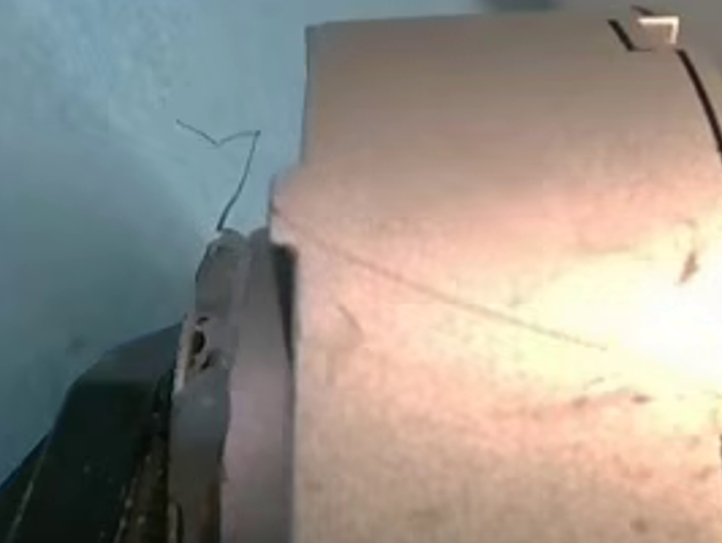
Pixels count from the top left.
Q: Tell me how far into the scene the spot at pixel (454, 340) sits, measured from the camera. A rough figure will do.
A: approx. 67 millimeters
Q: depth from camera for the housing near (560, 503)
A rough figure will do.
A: approx. 63 millimeters
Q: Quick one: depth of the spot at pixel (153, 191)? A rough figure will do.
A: approx. 147 millimeters
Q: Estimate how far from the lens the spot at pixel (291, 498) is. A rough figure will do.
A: approx. 63 millimeters
